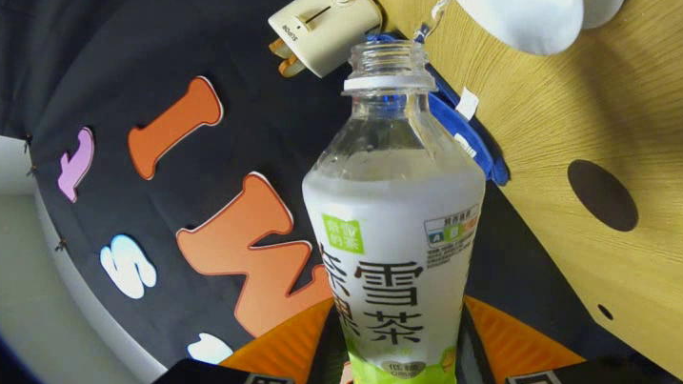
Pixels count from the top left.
Quick sanity check: the surface at x=286, y=163 more than 10 inches out from the camera?
Yep.
Quick sanity check: the surface at x=323, y=128 more than 35 inches out from the camera?
Nope.
Quick sanity check: the surface at x=597, y=211 more than 6 inches out from the camera?
Yep.
Quick sanity check: the surface at x=181, y=113 more than 30 inches out from the camera?
Nope.
Quick sanity check: the surface at x=577, y=26 more than 1.2 inches out from the camera?
Yep.
Quick sanity check: the surface at x=538, y=111 more than 14 inches out from the camera?
Nope.
Give me the depth of the surface at x=294, y=24. (Unit: inches) Just the number.
14.7
